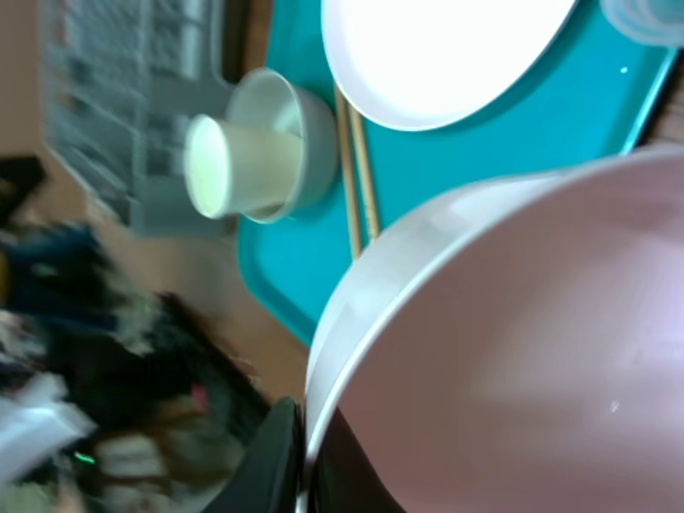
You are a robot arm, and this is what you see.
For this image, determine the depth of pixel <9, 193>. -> 312 mm
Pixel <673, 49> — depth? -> 210 mm
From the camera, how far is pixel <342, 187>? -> 377 mm
